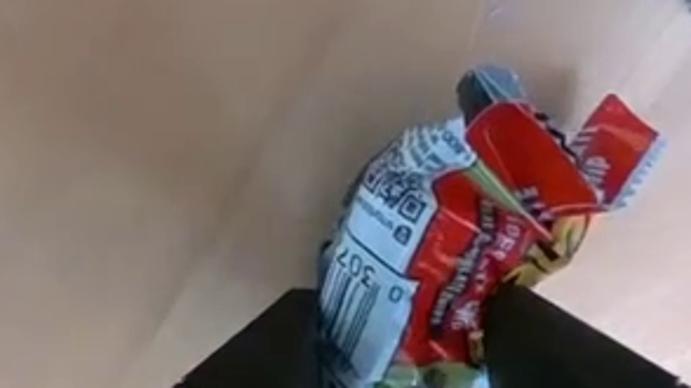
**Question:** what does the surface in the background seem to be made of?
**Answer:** light-coloured wood, it seems

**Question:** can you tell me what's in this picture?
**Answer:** a crumpled, mostly red food-style wrapper with a barcode and qr code sits between two dark gripper fingers over a light tan surface.

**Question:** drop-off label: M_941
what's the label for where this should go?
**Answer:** M_941

**Question:** Camera-to-spot seen at <450, 264> range, in centimetres? A rough figure will do. Tell me briefly.
**Answer:** That's 10 centimeters.

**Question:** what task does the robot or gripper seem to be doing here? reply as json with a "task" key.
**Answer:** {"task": "grasping or picking up a crumpled wrapper"}

